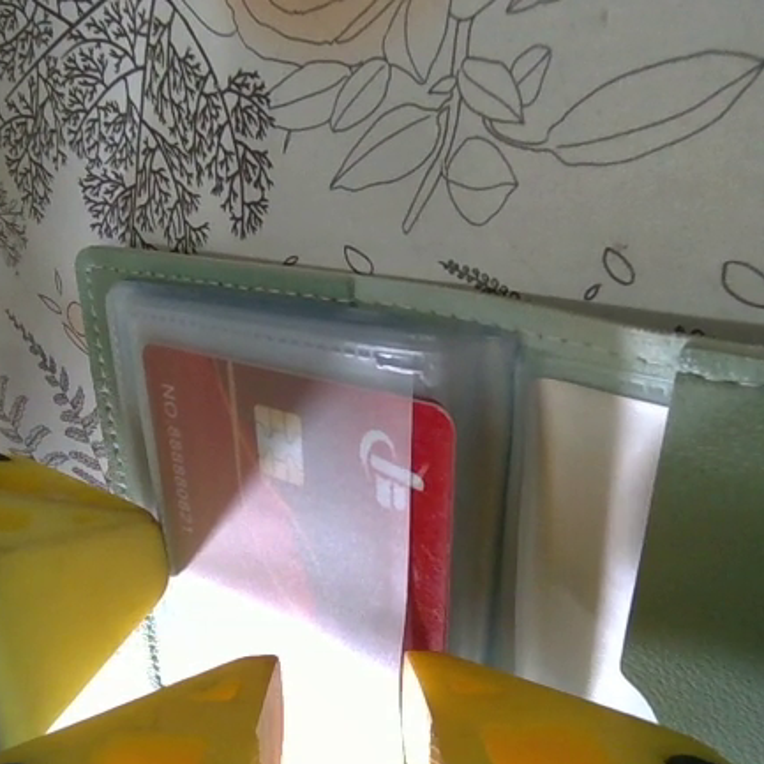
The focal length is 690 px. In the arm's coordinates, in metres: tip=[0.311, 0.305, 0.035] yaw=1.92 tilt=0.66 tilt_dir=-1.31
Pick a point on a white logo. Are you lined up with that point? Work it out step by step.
White logo: at (390, 477)
Where the gripper would land, going straight down: (388, 642)
Gap right in the image ≈ 0.000 m
Gap up in the image ≈ 0.027 m
Image right, in the arm's axes = (cos(yaw), sin(yaw)) = (cos(1.92), sin(1.92)) = (-0.342, 0.940)
Image up, in the arm's axes = (-sin(yaw), cos(yaw)) = (-0.940, -0.342)
Move = gap right · image right + gap up · image up = 0.000 · (-0.342, 0.940) + 0.027 · (-0.940, -0.342) = (-0.025, -0.009) m
Target = tip + move = (0.311, 0.305) + (-0.025, -0.009) = (0.286, 0.296) m
Distance to move = √((-0.025)² + (-0.009)²) = 0.027 m
Lined up (within 0.02 m)? 0.027 ≥ 0.02, so no
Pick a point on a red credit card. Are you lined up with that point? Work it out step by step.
Red credit card: at (269, 445)
Where the gripper would land, going straight down: (388, 642)
Gap right in the image ≈ -0.020 m
Gap up in the image ≈ 0.026 m
Image right, in the arm's axes = (cos(yaw), sin(yaw)) = (cos(1.92), sin(1.92)) = (-0.342, 0.940)
Image up, in the arm's axes = (-sin(yaw), cos(yaw)) = (-0.940, -0.342)
Move = gap right · image right + gap up · image up = -0.020 · (-0.342, 0.940) + 0.026 · (-0.940, -0.342) = (-0.018, -0.028) m
Target = tip + move = (0.311, 0.305) + (-0.018, -0.028) = (0.293, 0.277) m
Distance to move = √((-0.018)² + (-0.028)²) = 0.033 m
Lined up (within 0.02 m)? 0.033 ≥ 0.02, so no
